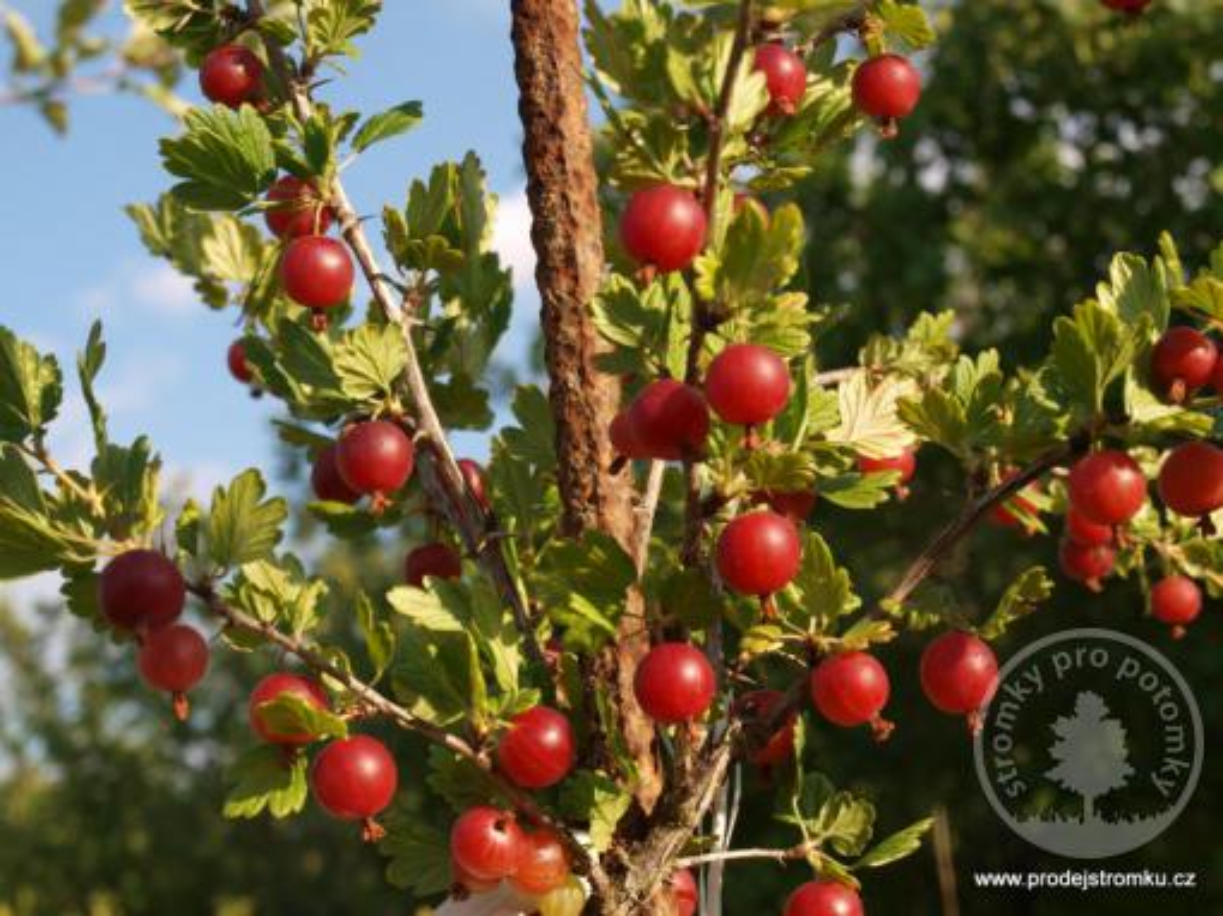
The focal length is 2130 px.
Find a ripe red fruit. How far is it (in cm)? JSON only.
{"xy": [356, 780], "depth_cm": 41.4}
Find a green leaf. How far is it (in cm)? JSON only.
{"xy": [221, 159], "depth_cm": 42.8}
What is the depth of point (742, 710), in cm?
42.9
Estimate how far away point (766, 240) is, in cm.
37.4
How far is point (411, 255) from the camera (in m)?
0.45
